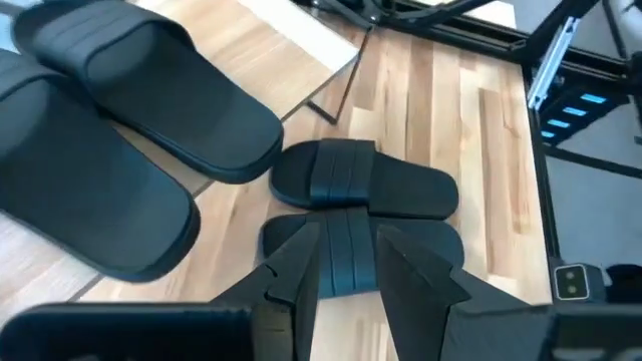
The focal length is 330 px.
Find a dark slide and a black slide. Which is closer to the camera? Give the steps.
Dark slide: pixel (333, 173), depth ≈ 40.8 cm
Black slide: pixel (105, 41), depth ≈ 23.5 cm
Depths: 23.5 < 40.8
Closer: black slide
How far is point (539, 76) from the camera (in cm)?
57.9
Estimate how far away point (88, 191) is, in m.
0.222
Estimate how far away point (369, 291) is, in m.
0.360
